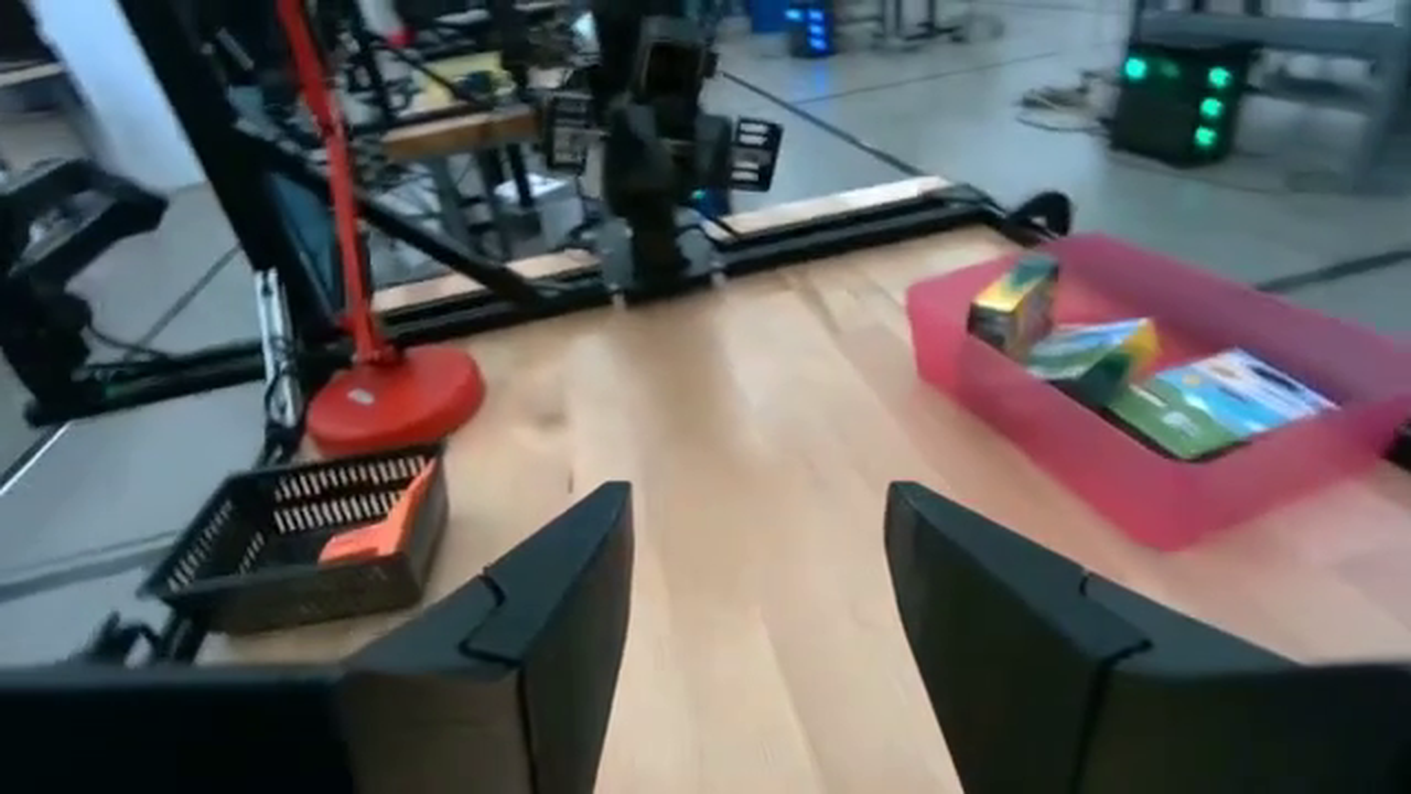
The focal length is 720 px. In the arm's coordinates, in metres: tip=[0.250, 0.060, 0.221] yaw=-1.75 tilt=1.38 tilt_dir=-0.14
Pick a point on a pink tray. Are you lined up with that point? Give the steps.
Pink tray: pixel (1173, 499)
Where the gripper would land if it went straight down: below the picture
Offset right in the picture ≈ 0.195 m
Offset up in the picture ≈ 0.195 m
Picture right, in the arm's axes = (cos(yaw), sin(yaw)) = (cos(-1.75), sin(-1.75)) = (-0.178, -0.984)
Picture up, in the arm's axes = (-sin(yaw), cos(yaw)) = (0.984, -0.178)
Move = offset right × picture right + offset up × picture up = 0.195 × (-0.178, -0.984) + 0.195 × (0.984, -0.178) = (0.157, -0.227) m
Goal = tip + move = (0.250, 0.060) + (0.157, -0.227) = (0.407, -0.167) m
Distance to move = √(0.157² + (-0.227)²) = 0.276 m
Lined up (within 0.02 m)? 0.276 ≥ 0.02, so no
